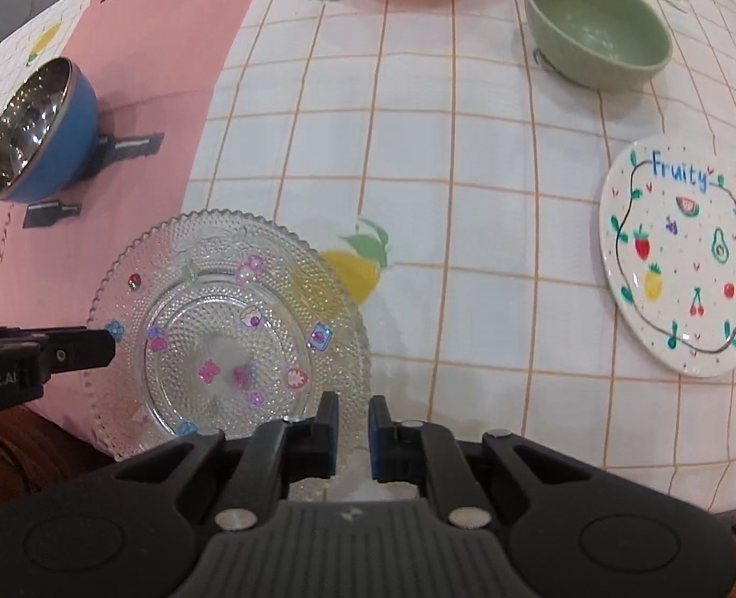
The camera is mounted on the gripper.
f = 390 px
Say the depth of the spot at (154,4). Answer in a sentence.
From the lens, the spot at (154,4) is about 29.6cm away.
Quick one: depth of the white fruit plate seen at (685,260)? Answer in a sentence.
The white fruit plate seen at (685,260) sits 18.4cm from the camera.
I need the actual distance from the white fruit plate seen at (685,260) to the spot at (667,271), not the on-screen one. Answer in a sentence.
A string stretched from the white fruit plate seen at (685,260) to the spot at (667,271) would measure 1.9cm.
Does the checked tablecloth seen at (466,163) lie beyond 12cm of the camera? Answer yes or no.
yes
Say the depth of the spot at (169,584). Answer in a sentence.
The spot at (169,584) lies at roughly 3.7cm from the camera.
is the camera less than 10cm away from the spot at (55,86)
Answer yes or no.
no
